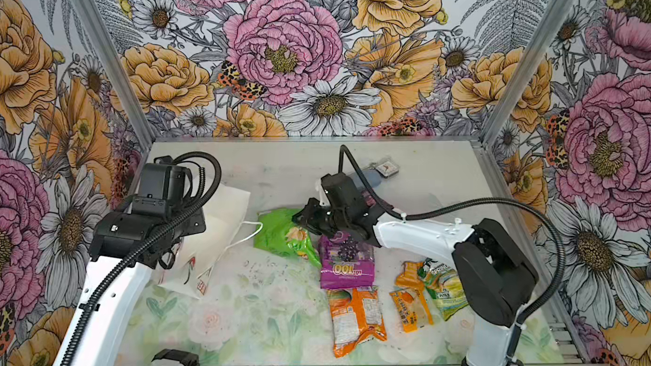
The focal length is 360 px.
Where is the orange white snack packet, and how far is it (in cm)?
(357, 316), 81.5 cm
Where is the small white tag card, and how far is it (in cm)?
(386, 169), 112.5 cm
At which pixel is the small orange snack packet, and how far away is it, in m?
(410, 303), 0.862 m
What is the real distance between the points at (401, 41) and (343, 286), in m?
0.681
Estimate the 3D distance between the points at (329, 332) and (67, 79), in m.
0.859
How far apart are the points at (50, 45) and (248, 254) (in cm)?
66.7
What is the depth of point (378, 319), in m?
0.832
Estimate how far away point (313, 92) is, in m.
1.125
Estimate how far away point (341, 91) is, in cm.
112.6
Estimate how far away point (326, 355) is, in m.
0.800
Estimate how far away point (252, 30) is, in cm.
96.6
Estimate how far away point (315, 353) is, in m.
0.806
